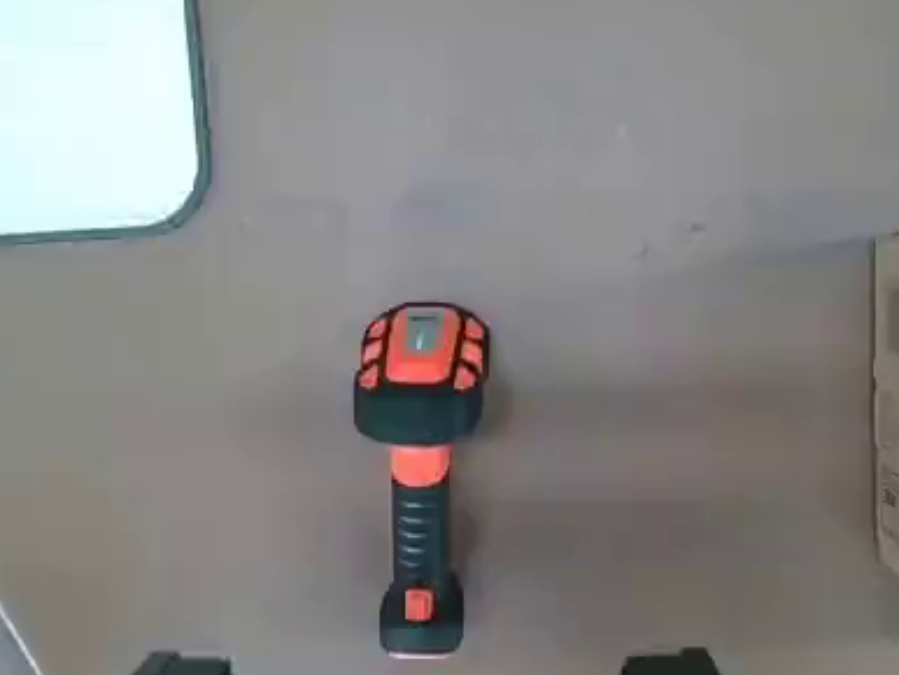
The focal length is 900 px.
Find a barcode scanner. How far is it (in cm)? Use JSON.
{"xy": [422, 371], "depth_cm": 46.7}
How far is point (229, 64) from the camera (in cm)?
52.6
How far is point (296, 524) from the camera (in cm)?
56.3
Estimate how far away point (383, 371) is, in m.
0.473
